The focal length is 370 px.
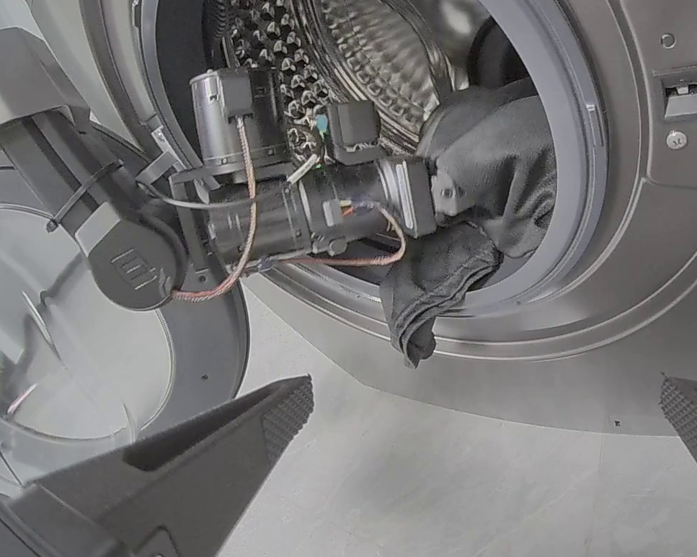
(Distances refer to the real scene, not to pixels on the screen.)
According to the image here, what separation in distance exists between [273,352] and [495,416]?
1.829 feet

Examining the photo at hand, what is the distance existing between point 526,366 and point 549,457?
21.3 centimetres

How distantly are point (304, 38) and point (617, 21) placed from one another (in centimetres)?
48.5

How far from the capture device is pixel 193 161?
31.5 cm

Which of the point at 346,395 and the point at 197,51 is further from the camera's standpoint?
the point at 346,395

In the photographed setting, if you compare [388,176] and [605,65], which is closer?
[605,65]

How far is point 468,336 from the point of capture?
0.34 metres

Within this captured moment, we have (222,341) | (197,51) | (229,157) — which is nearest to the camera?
(229,157)

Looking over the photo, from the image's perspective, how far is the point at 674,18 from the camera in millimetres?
68

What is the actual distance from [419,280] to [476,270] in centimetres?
4.3

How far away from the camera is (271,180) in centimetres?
23.6

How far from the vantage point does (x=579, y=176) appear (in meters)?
0.14

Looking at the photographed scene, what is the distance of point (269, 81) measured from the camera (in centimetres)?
21.7

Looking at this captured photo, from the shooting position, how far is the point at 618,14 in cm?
8.0

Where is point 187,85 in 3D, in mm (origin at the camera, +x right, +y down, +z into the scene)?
(-135, -140, 272)

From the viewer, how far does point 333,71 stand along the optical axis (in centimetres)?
50.4

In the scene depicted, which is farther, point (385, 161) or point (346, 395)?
point (346, 395)

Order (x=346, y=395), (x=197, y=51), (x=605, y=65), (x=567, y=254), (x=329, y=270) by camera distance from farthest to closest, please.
(x=346, y=395), (x=329, y=270), (x=197, y=51), (x=567, y=254), (x=605, y=65)

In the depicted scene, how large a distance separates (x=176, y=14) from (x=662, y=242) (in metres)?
0.33

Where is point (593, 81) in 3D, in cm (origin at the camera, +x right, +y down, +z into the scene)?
(8.3, -6.9, 9.9)

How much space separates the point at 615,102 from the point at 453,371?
0.35 metres

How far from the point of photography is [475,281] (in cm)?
26.9

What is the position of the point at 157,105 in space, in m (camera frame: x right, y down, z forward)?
(-0.158, -0.124, 0.275)
